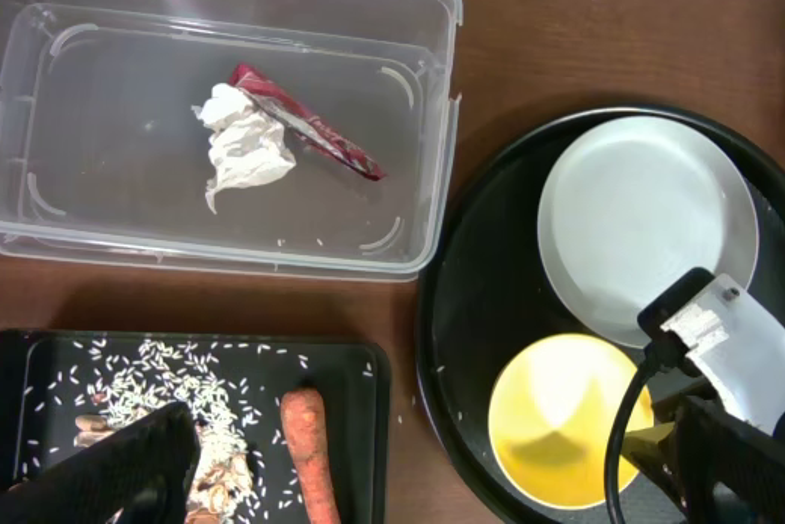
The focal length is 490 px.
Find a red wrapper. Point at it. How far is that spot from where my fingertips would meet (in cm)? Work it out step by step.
Where the fingertips would meet: pixel (433, 426), depth: about 9.5 cm
Red wrapper: pixel (248, 79), depth: about 35.3 cm
Ahead = object depth - fingertip depth = 35.3 - 9.5 = 25.8 cm
Right of the fingertips: about -13.7 cm
Down from the fingertips: about -15.9 cm
Straight-line distance = sqrt(ahead^2 + right^2 + down^2) = sqrt(25.8^2 + (-13.7)^2 + (-15.9)^2) = 33.3 cm
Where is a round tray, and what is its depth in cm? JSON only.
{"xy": [489, 305], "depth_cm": 38.9}
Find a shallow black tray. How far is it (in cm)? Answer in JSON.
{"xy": [20, 358], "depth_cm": 33.8}
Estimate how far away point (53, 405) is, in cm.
34.3
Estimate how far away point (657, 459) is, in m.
0.283
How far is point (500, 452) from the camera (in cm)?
34.8
